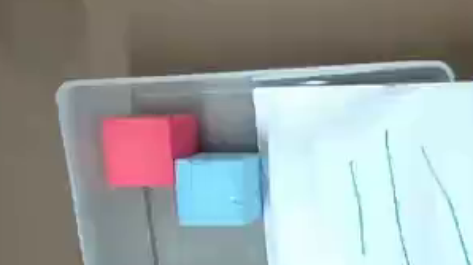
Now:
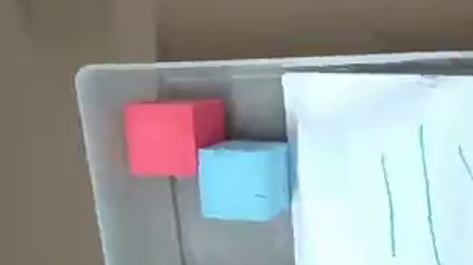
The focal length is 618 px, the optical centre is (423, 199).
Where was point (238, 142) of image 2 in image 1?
[212, 153]
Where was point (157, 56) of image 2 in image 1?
[131, 73]
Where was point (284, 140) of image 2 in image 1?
[256, 150]
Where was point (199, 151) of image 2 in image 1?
[175, 162]
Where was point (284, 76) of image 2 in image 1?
[255, 91]
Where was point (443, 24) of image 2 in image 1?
[403, 39]
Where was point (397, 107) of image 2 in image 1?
[363, 114]
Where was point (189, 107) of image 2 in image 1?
[165, 120]
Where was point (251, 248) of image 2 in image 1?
[226, 255]
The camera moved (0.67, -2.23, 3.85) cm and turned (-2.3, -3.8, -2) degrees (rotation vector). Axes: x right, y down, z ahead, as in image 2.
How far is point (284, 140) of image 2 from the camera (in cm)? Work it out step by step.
Match in image 1: (256, 150)
Lens distortion: small
With the camera's turn undone = (256, 150) rotated by (2.3, 3.8, 2) degrees = (301, 121)
Shift in y = 121 - 140 = -19 px
Pixels from centre = 121 - 199 = -78 px
Depth = (focal length * move down - pixels from centre * move ahead) / shift = (618 * (-2.23) - (-78) * 3.85) / (-19) = (-1378.14 - (-300.3)) / (-19) = -1077.84 / (-19) = 56.7 cm
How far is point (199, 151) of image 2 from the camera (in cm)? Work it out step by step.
Match in image 1: (175, 162)
Lens distortion: small
With the camera's turn undone = (175, 162) rotated by (2.3, 3.8, 2) degrees = (222, 130)
Shift in x = 222 - 199 = 23 px
Pixels from centre = 222 - 423 = -201 px
Depth = (focal length * move right - pixels from centre * move ahead) / shift = (618 * 0.67 - (-201) * 3.85) / 23 = (414.06 - (-773.85)) / 23 = 1187.91 / 23 = 51.6 cm
